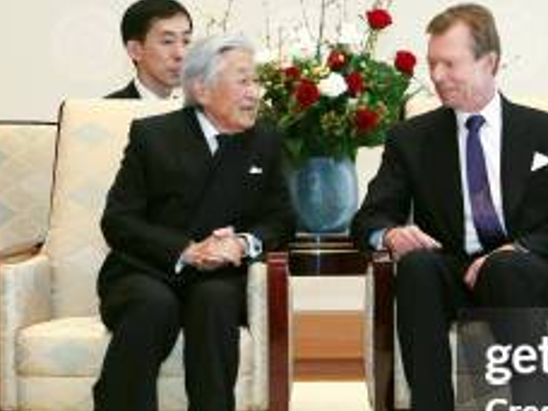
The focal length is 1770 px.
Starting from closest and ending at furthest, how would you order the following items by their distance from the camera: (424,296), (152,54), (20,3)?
(424,296) < (152,54) < (20,3)

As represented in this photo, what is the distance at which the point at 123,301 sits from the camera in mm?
4863

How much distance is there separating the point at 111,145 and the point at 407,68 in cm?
97

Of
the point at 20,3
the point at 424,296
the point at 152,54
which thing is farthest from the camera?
the point at 20,3

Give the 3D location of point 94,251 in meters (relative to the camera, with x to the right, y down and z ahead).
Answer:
(-0.55, 0.14, 5.49)

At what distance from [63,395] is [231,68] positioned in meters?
1.05

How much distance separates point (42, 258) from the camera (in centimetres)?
539

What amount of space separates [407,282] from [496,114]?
2.04ft

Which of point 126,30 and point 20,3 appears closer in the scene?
point 126,30

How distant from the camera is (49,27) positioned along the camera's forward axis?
7.61 m

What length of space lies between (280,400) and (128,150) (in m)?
0.87

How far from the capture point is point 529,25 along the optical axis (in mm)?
7602

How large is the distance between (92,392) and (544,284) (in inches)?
50.1

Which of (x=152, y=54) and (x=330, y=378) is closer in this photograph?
(x=152, y=54)

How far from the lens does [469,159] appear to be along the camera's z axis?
5058 millimetres

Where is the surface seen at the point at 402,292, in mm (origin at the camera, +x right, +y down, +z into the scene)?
(351, 237, 4822)

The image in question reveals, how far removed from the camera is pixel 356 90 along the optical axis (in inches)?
216

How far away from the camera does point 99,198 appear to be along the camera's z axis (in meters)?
5.54

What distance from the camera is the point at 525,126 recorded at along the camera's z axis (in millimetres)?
5074

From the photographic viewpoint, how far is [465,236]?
504cm

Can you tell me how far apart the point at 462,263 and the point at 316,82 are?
2.69 feet

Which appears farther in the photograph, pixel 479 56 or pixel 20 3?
pixel 20 3

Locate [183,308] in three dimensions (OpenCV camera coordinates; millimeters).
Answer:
(-248, 285, 4881)
